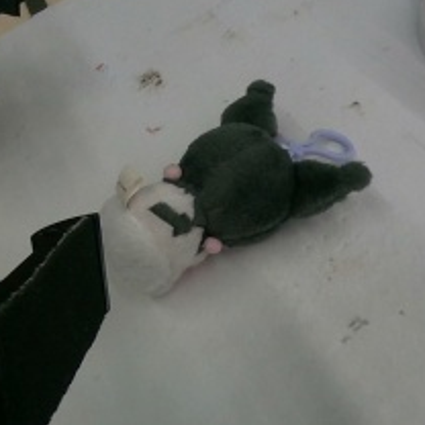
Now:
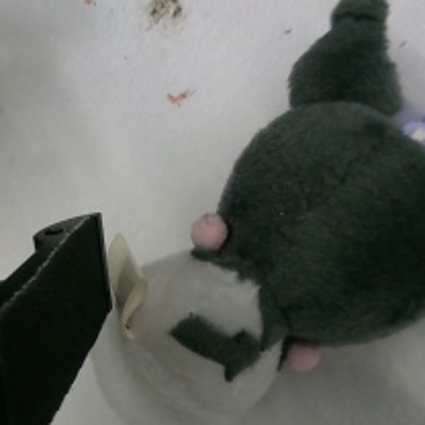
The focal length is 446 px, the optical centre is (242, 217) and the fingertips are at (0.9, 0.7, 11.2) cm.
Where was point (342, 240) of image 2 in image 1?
[236, 174]
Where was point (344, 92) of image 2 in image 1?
[246, 121]
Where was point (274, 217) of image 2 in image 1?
[206, 163]
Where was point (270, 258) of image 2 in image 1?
[201, 183]
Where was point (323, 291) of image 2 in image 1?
[225, 197]
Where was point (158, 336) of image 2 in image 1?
[143, 209]
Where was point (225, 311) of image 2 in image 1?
[177, 203]
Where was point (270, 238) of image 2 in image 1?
[202, 173]
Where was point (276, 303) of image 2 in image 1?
[202, 206]
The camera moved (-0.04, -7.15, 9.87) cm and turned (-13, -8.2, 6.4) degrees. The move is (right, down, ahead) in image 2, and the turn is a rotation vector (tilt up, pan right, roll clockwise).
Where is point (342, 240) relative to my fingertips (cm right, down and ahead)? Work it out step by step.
Same point in image 1: (236, 174)
Lens distortion: small
Corrected for the turn = (236, 174) rotated by (13, 8.2, -6.4) degrees = (291, 64)
Parallax in y = 64 - 240 = -176 px
Pixels from centre = 64 - 217 = -153 px
Depth = (focal length * move down - pixels from centre * move ahead) / parallax = (446 * (-7.15) - (-153) * 9.87) / (-176) = (-3188.9 - (-1510.11)) / (-176) = -1678.79 / (-176) = 9.5 cm
Right of the camera = (x - centre x) * depth / focal length = (342 - 242) * 9.5 / 446 = 2.1 cm
Down from the camera = (y - centre y) * depth / focal length = (240 - 217) * 9.5 / 446 = 0.5 cm
From the fingertips = (right, down, depth) - fingertips = (2.1, 0.5, 9.5) - (0.9, 0.7, 11.2) = (1.2, -0.2, -1.7) cm
If I closed now, would that point be between the fingertips? yes
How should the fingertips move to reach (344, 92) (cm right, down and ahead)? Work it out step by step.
Same point in image 1: (246, 121)
Lens distortion: small
Corrected for the turn = (246, 121) rotated by (13, 8.2, -6.4) degrees = (296, 2)
Parallax in y = 2 - 92 = -90 px
Pixels from centre = 2 - 217 = -215 px
Depth = (focal length * move down - pixels from centre * move ahead) / parallax = (446 * (-7.15) - (-215) * 9.87) / (-90) = (-3188.9 - (-2122.05)) / (-90) = -1066.85 / (-90) = 11.9 cm
Right of the camera = (x - centre x) * depth / focal length = (344 - 242) * 11.9 / 446 = 2.7 cm
Down from the camera = (y - centre y) * depth / focal length = (92 - 217) * 11.9 / 446 = -3.3 cm
From the fingertips = (right, down, depth) - fingertips = (2.7, -3.3, 11.9) - (0.9, 0.7, 11.2) = (1.8, -4.0, 0.7) cm
If I closed now, would that point be between the fingertips? no
